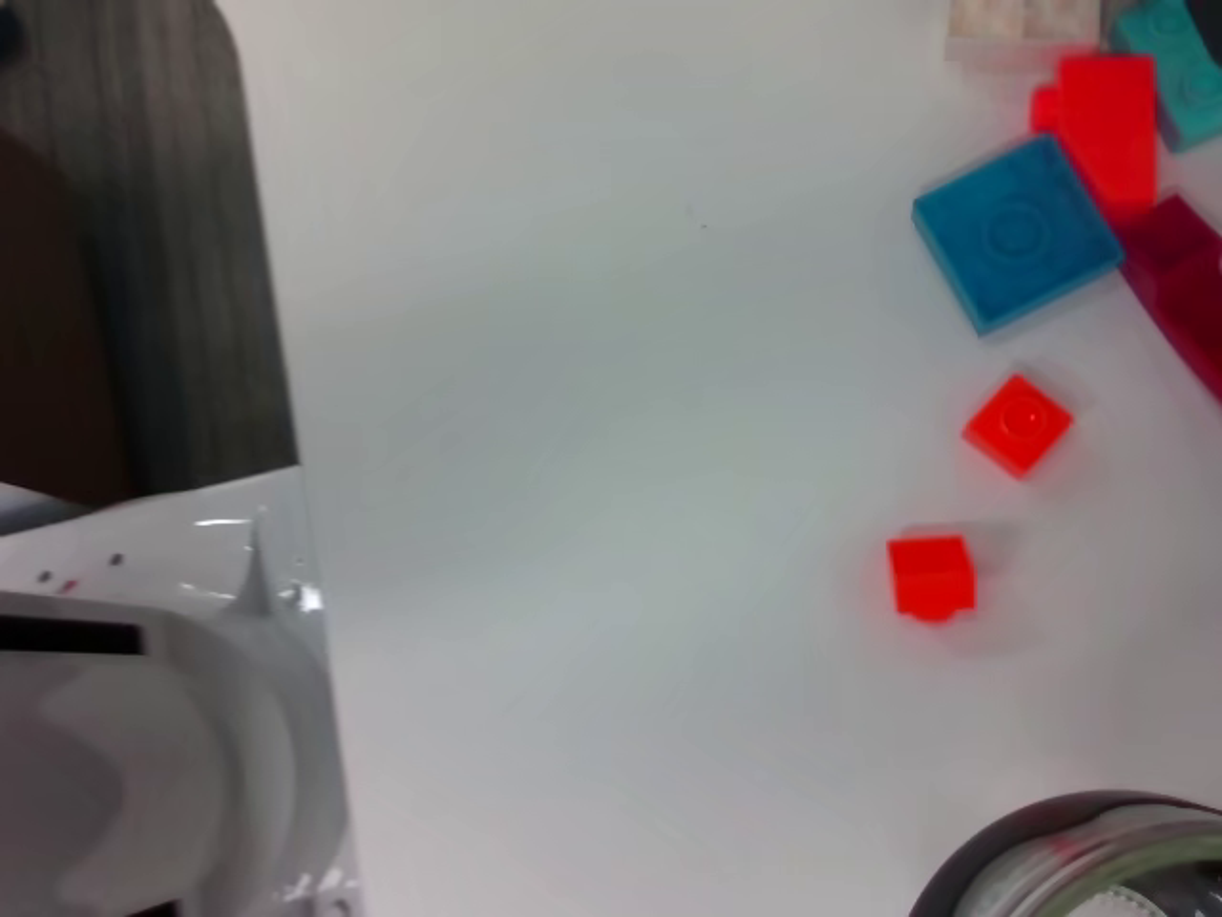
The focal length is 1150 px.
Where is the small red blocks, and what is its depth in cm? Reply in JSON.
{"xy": [932, 575], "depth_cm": 23.3}
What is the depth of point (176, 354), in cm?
104.8
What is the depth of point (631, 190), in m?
0.27
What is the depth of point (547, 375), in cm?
26.3
